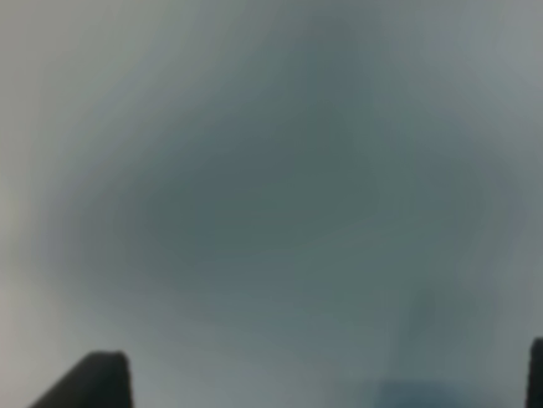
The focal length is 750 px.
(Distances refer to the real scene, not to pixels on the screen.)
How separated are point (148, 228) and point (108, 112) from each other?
0.031m

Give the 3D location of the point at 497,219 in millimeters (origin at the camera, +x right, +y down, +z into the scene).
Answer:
(63, 4, 208)

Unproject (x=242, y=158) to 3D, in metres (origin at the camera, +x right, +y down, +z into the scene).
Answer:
(-0.007, -0.012, 0.194)

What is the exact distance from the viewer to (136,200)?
19.1cm

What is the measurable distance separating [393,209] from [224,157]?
4.8 cm

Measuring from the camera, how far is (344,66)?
196 millimetres

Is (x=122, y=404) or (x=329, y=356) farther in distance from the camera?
(x=329, y=356)

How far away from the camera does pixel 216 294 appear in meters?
0.196

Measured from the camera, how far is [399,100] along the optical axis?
0.200 meters

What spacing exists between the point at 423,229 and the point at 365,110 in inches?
1.44

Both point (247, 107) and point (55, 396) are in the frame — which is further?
point (247, 107)

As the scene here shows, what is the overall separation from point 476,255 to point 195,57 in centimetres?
9.4

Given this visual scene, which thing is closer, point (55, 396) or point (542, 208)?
point (55, 396)

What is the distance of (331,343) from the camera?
0.203 m

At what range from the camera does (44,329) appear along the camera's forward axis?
0.189 m

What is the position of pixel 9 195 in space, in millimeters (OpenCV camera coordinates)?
(-64, -2, 185)

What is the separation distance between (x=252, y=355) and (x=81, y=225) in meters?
0.056

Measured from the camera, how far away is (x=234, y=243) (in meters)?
0.196

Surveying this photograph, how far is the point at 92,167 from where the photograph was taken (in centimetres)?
18.8

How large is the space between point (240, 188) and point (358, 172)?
3.2cm

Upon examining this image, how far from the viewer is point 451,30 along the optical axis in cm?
20.0
